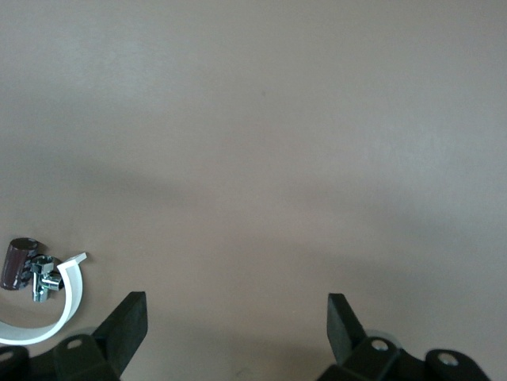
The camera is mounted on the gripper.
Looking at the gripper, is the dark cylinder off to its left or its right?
left

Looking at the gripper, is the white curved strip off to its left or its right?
left

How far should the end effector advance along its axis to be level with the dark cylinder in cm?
21.1 cm

